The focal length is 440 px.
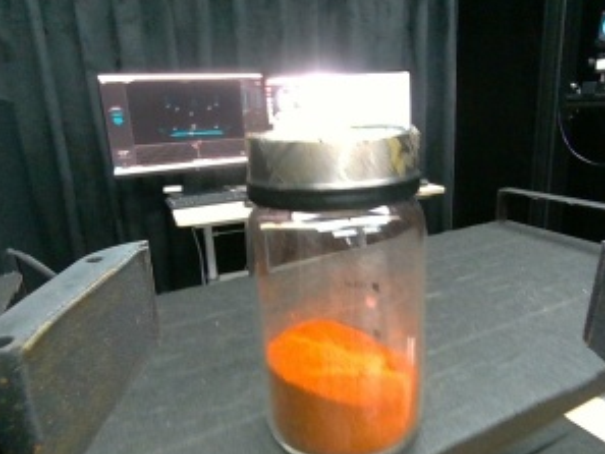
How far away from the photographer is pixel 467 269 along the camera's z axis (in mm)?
280

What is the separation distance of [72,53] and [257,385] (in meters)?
1.832

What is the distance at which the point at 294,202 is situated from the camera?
0.368ft

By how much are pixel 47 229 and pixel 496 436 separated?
1.903 m

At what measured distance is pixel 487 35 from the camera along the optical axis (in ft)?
4.479

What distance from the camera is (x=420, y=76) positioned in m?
2.032

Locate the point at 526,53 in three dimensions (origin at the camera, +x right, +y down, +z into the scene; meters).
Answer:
(0.662, -0.512, 1.274)

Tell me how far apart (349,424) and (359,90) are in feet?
5.624

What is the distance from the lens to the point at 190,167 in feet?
5.301

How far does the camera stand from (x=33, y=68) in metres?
1.626

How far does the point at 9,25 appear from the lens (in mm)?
1577

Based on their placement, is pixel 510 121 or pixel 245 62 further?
pixel 245 62

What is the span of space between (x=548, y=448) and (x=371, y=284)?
29.1 cm

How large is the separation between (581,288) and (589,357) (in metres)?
0.079

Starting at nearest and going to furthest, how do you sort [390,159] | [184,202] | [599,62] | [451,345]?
[390,159], [451,345], [599,62], [184,202]

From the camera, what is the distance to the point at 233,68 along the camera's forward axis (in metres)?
1.772

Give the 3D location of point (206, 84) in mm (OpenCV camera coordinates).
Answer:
(-334, -501, 1579)

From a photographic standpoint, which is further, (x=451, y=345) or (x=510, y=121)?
(x=510, y=121)

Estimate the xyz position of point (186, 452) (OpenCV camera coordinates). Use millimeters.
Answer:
(-37, 73, 142)

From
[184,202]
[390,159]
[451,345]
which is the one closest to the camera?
[390,159]

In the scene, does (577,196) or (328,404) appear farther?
(577,196)

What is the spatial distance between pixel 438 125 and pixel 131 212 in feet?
4.742

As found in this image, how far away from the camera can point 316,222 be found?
0.365 feet
